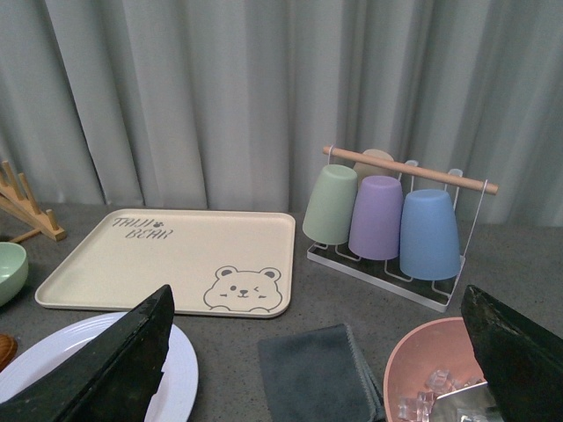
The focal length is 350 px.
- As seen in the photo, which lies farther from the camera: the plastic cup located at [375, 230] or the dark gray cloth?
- That would be the plastic cup.
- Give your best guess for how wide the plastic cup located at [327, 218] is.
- About 6.8 centimeters.
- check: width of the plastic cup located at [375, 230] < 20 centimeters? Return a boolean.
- true
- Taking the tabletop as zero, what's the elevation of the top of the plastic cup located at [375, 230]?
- Its top is 16.8 centimeters up.
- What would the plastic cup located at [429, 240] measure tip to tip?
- It measures roughly 12.1 centimeters.
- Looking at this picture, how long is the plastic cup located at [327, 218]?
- It measures roughly 12.4 centimeters.
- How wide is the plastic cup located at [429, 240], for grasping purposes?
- Somewhere near 7.2 centimeters.
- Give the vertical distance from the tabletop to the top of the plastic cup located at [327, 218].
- Its top is 16.5 centimeters up.
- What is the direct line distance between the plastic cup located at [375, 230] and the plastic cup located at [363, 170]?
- Approximately 10.6 centimeters.
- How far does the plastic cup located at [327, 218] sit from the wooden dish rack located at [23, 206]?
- About 59.8 centimeters.
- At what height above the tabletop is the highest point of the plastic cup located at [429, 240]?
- Its top is 16.1 centimeters up.
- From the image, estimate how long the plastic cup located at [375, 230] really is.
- It's 11.9 centimeters long.
